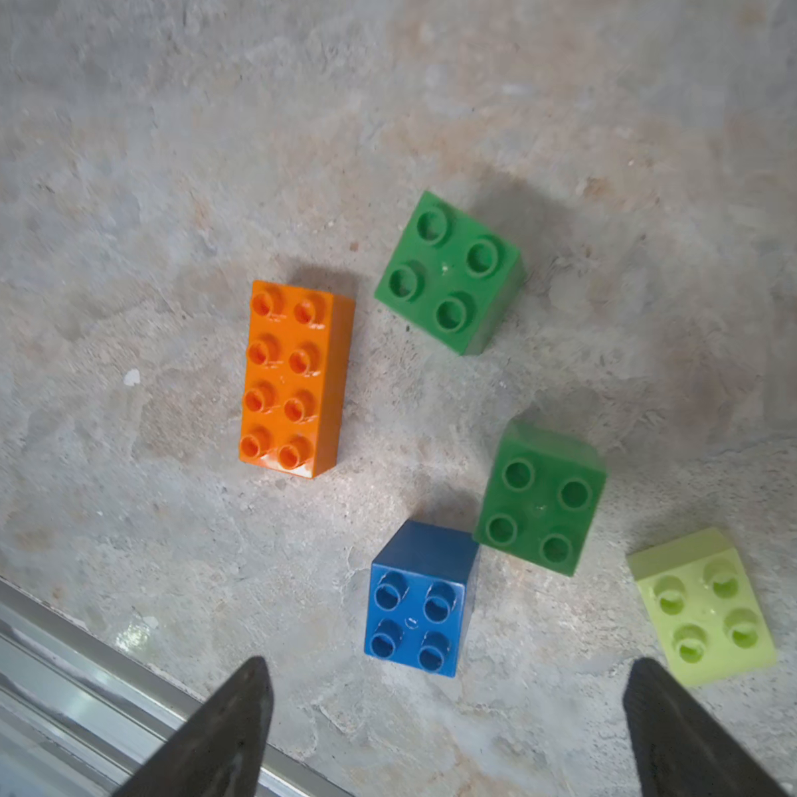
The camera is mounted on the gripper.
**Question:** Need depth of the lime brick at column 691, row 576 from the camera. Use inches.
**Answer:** Close to 5.6 inches.

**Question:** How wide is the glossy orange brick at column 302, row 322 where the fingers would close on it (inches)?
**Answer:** About 1.4 inches.

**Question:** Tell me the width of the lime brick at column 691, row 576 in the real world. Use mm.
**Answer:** I'd put it at 31 millimetres.

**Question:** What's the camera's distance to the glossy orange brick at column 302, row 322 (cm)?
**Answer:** Roughly 15.4 centimetres.

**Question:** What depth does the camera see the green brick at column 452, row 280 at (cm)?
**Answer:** It's roughly 12.7 centimetres from the lens.

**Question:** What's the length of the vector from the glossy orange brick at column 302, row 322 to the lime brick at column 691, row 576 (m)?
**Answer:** approx 0.151 metres

